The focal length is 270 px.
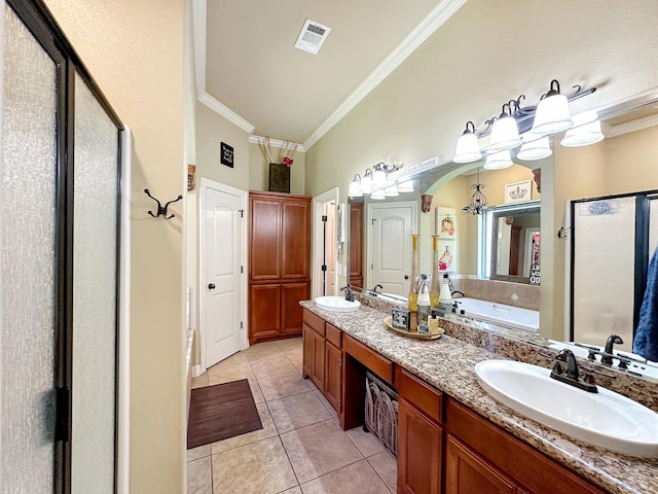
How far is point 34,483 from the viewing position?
57 centimetres

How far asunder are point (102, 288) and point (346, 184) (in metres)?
2.51

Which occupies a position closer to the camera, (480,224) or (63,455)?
(63,455)

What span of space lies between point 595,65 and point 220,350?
376 cm

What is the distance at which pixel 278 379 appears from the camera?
2.86 metres

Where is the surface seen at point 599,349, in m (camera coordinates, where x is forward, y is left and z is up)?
(1.15, -1.14, -0.43)

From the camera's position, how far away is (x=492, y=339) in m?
1.49

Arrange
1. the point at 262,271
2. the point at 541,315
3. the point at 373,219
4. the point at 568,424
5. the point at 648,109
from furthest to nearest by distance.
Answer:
the point at 262,271
the point at 373,219
the point at 541,315
the point at 648,109
the point at 568,424

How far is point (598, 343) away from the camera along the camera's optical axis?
46.0 inches

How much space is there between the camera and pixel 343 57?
2.32 m

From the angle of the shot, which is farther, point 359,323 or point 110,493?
point 359,323

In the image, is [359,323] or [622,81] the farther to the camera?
[359,323]

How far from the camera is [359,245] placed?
2824mm

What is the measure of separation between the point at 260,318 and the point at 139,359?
2.66 metres

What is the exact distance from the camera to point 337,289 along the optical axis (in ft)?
10.6

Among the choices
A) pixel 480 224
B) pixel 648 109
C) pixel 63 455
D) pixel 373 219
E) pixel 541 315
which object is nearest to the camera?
pixel 63 455

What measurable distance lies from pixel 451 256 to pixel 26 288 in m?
1.95

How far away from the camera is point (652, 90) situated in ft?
3.31

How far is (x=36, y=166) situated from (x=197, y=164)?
252cm

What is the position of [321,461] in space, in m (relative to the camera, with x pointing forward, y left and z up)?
(1.78, 0.05, -1.39)

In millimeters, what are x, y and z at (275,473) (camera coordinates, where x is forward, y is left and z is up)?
(1689, 332, -1395)

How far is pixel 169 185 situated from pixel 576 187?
1848 millimetres

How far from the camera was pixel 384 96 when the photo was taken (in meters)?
2.47
